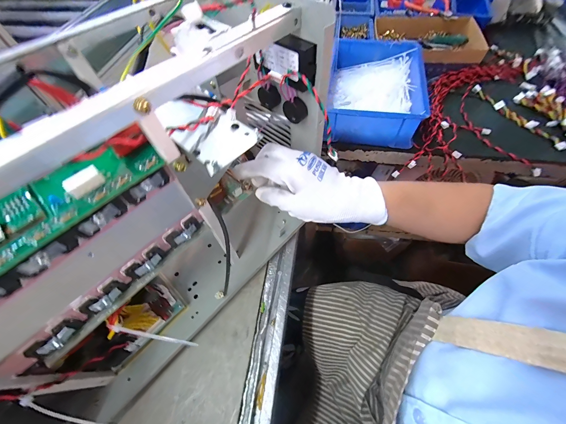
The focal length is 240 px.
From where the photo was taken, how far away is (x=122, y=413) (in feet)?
0.99

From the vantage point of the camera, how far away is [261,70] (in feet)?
0.85

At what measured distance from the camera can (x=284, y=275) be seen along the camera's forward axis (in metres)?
0.39

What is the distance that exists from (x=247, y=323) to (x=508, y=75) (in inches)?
33.45

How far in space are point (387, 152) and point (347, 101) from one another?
15.4 cm

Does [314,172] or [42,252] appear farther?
[314,172]

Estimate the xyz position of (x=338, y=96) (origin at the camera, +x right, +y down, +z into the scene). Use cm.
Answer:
(13.1, -27.3, 56.6)

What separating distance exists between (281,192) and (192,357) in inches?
10.58

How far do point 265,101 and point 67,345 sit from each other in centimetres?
32.7

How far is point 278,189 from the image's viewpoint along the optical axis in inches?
10.98

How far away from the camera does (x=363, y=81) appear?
1.878 feet

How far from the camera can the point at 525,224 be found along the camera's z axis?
23.3 cm

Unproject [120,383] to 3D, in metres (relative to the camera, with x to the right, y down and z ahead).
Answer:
(-0.212, 0.225, 0.314)

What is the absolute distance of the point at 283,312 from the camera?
0.36m

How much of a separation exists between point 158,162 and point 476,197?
34.5 centimetres

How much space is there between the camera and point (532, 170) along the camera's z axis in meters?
0.49

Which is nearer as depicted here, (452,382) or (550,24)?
(452,382)

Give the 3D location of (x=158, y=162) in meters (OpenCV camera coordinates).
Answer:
(-0.096, -0.038, 0.185)

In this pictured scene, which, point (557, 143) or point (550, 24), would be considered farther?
point (550, 24)

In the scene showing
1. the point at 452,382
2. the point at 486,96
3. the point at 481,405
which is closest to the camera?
the point at 481,405

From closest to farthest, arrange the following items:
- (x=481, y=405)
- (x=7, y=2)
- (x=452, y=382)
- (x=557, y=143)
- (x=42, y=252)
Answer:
1. (x=42, y=252)
2. (x=481, y=405)
3. (x=452, y=382)
4. (x=557, y=143)
5. (x=7, y=2)

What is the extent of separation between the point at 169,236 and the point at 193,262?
0.16m

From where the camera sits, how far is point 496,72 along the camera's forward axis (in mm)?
610
